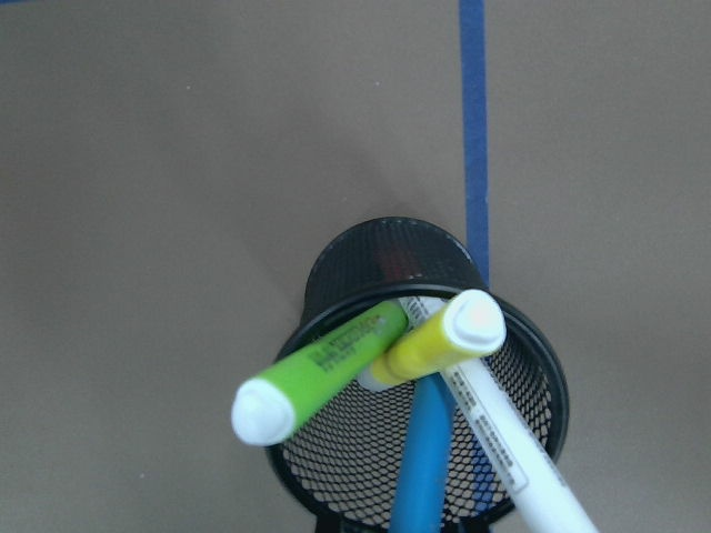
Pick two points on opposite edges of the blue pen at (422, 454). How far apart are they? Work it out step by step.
Actual size ≈ 1.3 cm
Edges: (403, 452), (448, 458)
Apparent size = √((448 - 403)² + (458 - 452)²) = 45 px
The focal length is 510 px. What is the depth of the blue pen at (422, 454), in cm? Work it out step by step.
Distance = focal length · actual size / apparent size = 510 · 1.3 / 45 = 14.7 cm
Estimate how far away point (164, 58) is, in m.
0.21
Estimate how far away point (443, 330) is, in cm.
12.2
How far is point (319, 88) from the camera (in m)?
0.21
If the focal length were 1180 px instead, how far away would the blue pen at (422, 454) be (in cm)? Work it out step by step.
Distance = focal length · actual size / apparent size = 1180 · 1.3 / 45 = 34.1 cm
